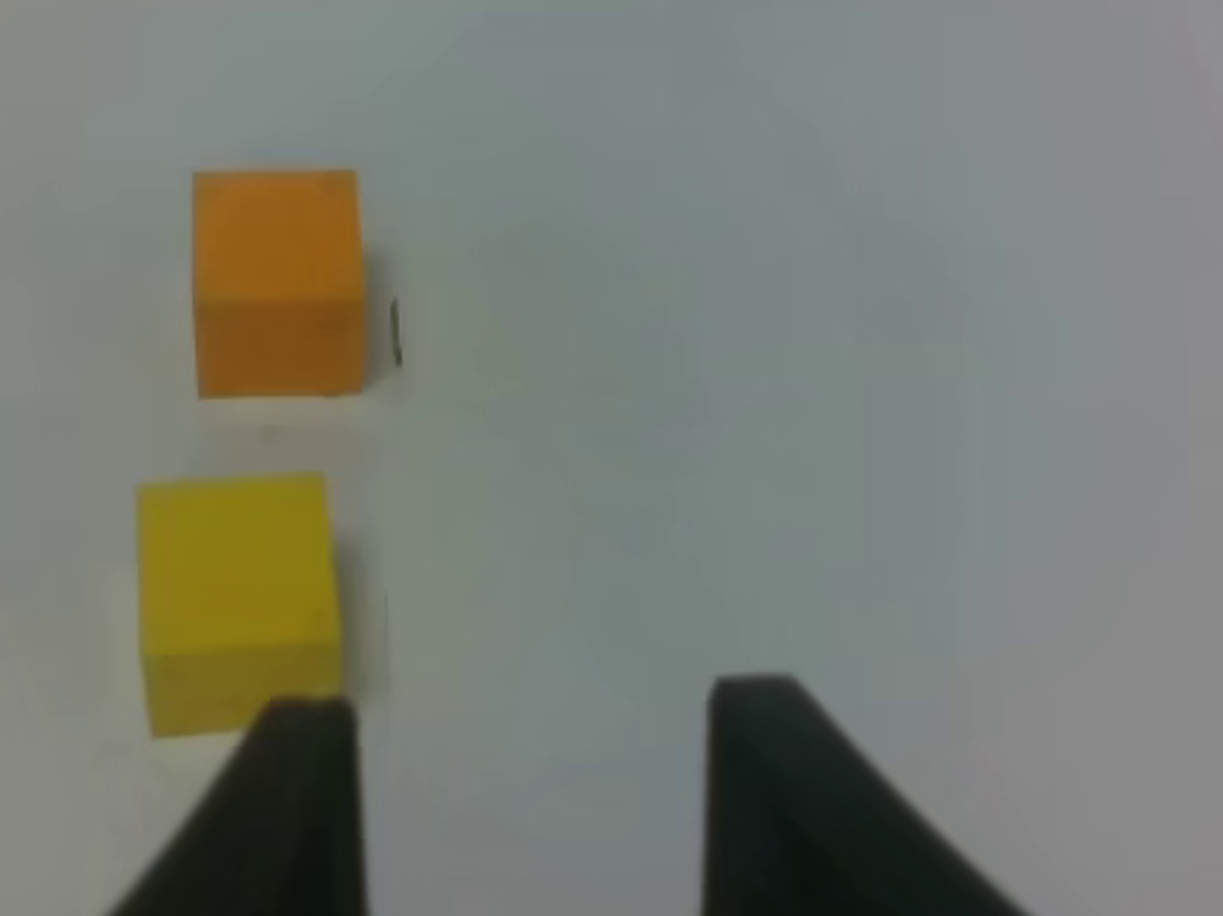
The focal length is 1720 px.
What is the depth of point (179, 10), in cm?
50.2
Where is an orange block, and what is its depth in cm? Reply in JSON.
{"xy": [277, 248], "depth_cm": 39.9}
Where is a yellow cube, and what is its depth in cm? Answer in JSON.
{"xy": [239, 592], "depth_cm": 34.8}
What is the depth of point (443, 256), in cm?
45.4
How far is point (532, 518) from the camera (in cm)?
40.5
